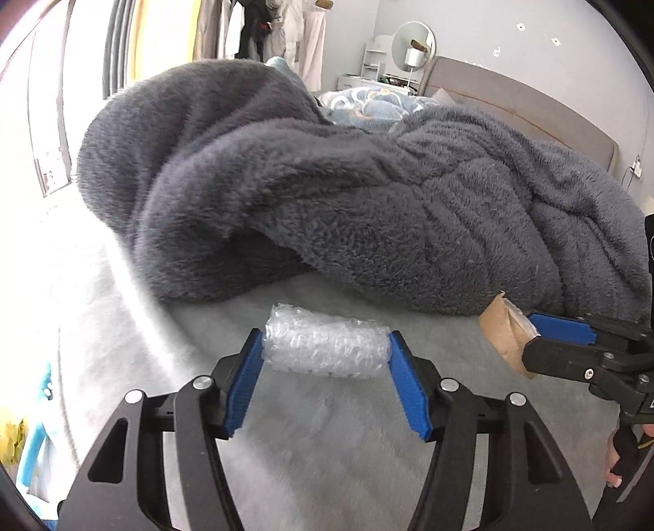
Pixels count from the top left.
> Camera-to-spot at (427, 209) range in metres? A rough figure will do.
~0.19 metres
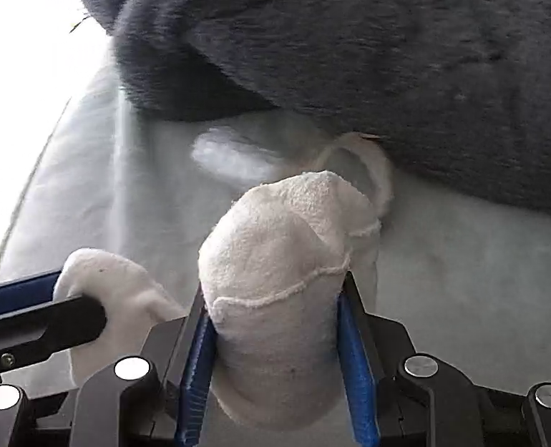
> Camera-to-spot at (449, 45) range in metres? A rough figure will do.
~0.20 metres
